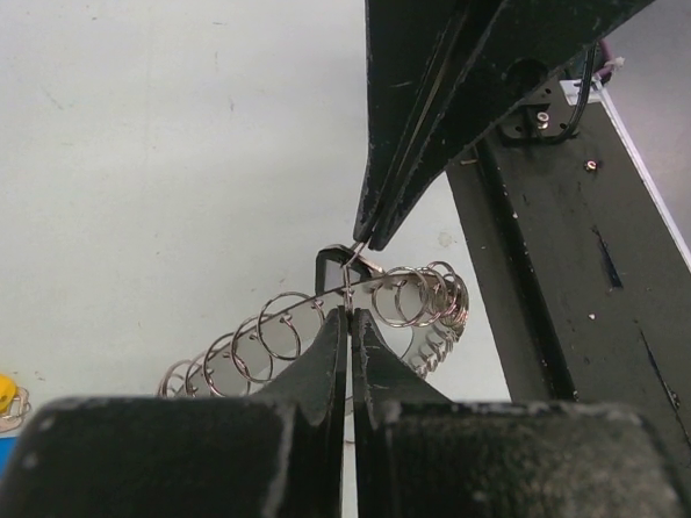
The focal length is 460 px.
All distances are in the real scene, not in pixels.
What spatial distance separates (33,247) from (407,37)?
0.314 meters

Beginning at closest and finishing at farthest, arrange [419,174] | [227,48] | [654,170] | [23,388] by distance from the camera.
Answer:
[419,174] < [23,388] < [654,170] < [227,48]

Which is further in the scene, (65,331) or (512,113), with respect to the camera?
(512,113)

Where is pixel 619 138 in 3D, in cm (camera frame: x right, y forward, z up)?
(23.2, 37.8, 10.2)

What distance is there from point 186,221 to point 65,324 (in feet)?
0.331

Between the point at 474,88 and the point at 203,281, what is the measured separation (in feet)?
0.808

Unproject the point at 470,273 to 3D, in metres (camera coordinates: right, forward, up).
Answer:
(0.089, 0.320, -0.010)

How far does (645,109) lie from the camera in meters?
0.398

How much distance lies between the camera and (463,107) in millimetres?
103

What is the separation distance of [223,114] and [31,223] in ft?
0.527

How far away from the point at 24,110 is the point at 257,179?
19.7 cm

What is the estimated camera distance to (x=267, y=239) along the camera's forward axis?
0.322m

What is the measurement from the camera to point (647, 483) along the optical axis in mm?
30

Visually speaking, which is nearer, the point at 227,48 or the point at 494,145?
the point at 494,145

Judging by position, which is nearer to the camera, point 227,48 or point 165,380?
point 165,380

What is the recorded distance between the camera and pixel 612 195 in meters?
0.351

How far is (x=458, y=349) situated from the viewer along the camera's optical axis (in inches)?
11.54

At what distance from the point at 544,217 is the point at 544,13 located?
28.4cm

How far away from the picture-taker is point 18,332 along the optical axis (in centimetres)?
28.4

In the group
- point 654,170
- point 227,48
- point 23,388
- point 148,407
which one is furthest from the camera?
point 227,48

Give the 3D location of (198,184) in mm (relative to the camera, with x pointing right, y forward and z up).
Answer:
(-110, 340, 56)

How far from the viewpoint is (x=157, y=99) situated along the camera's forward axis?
0.376 m

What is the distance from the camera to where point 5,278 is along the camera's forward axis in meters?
0.300
